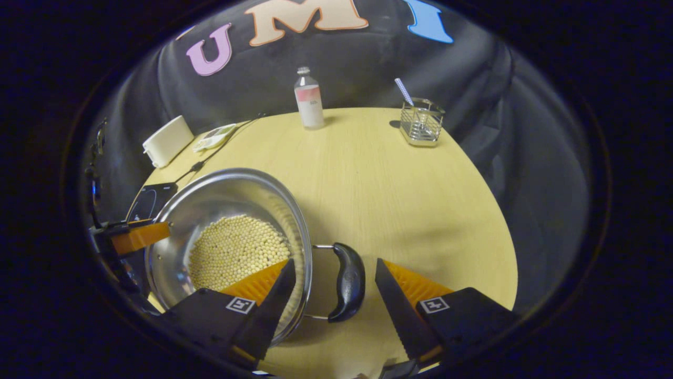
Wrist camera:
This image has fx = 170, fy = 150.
Distance of the spot at pixel 308,82 from the lens? [centimeters] 31.2
In this photo, does the spot at pixel 403,169 lie less than 20 centimeters from the point the shot was taken from? Reply YES or NO. NO
Is the spot at pixel 356,70 nearer the camera than the spot at pixel 417,120, or is it the reverse? spot at pixel 417,120
How far is the spot at pixel 308,82 located from the spot at pixel 403,169? [centimeters] 31.4
